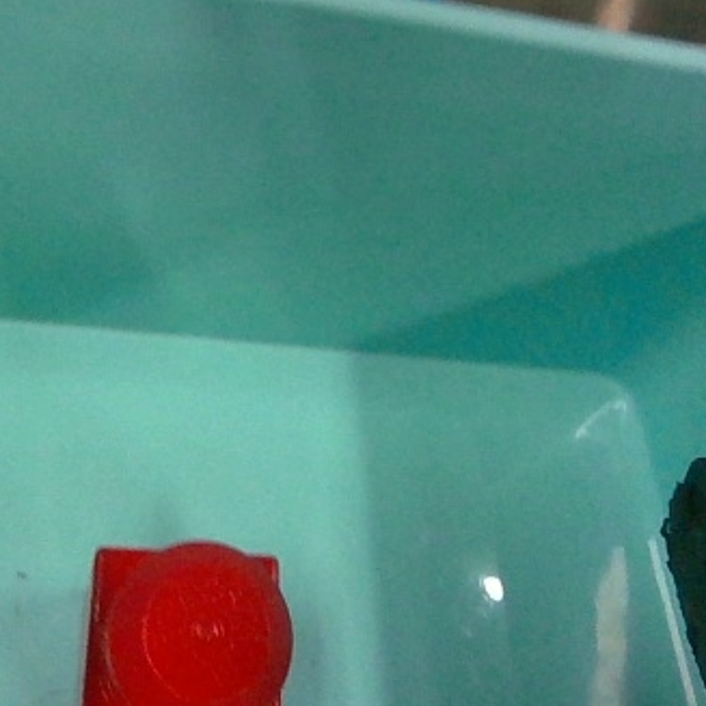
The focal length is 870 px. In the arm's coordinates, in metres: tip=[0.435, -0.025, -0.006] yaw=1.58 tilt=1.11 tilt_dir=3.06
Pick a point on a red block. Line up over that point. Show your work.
Red block: at (186, 683)
Going straight down, the gripper lands at: (254, 546)
Offset right in the picture ≈ -0.009 m
Offset up in the picture ≈ -0.019 m
Picture right, in the arm's axes = (cos(yaw), sin(yaw)) = (cos(1.58), sin(1.58)) = (-0.009, 1.000)
Picture up, in the arm's axes = (-sin(yaw), cos(yaw)) = (-1.000, -0.009)
Move = offset right × picture right + offset up × picture up = -0.009 × (-0.009, 1.000) + (-0.019) × (-1.000, -0.009) = (0.019, -0.009) m
Target = tip + move = (0.435, -0.025) + (0.019, -0.009) = (0.454, -0.034) m
Length of the move = √(0.019² + (-0.009)²) = 0.021 m
Lined up before moving (within 0.02 m)? 0.021 ≥ 0.02, so no
